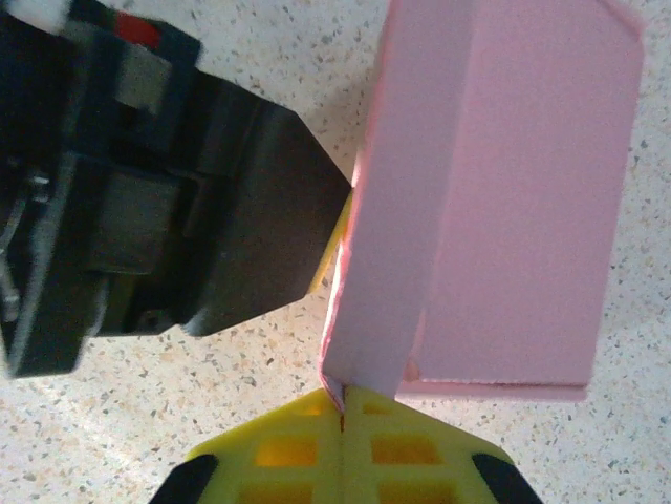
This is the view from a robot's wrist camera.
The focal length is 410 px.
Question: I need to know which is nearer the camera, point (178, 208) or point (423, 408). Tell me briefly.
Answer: Point (178, 208) is nearer.

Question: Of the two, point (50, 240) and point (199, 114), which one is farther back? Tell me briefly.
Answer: That would be point (199, 114).

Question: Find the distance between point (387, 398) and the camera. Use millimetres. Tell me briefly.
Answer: Looks like 83 mm.

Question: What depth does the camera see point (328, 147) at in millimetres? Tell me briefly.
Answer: It's about 186 mm away.

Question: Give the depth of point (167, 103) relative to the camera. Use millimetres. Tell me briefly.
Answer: Roughly 80 mm from the viewpoint.

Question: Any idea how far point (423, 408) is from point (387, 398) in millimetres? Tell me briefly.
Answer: approx 121 mm

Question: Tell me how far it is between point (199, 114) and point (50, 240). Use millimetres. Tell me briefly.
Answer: I get 39 mm.

